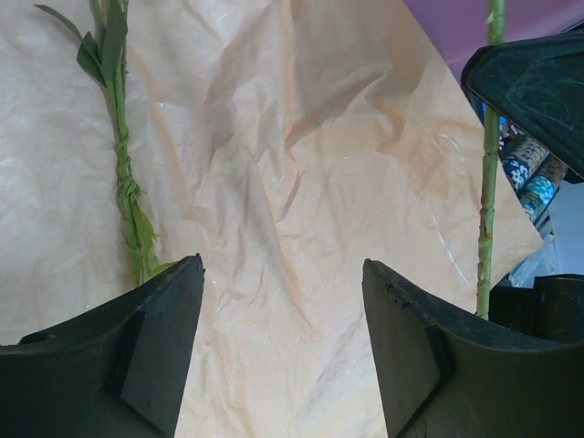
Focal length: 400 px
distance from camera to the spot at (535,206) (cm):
46.1
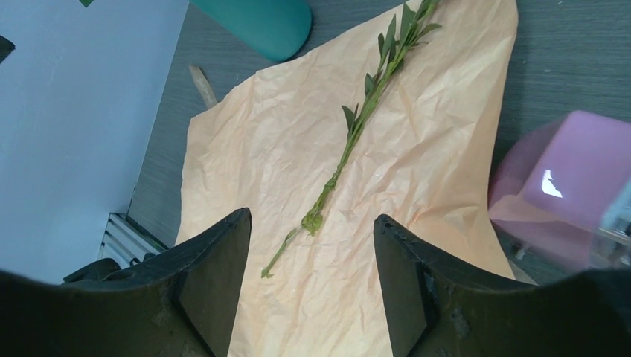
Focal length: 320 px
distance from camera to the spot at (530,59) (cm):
29.8
